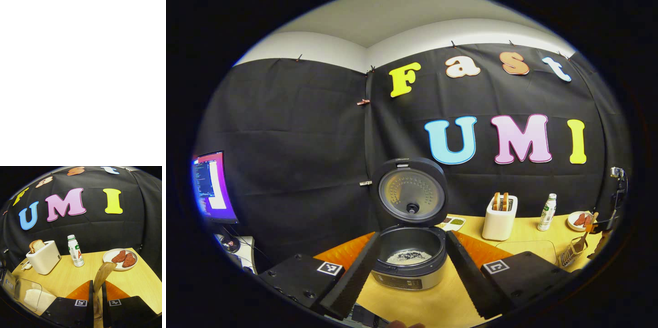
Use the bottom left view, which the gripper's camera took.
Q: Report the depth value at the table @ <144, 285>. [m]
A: ~0.163 meters
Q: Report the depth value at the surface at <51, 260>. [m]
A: ~0.444 meters
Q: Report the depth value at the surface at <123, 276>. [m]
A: ~0.256 meters
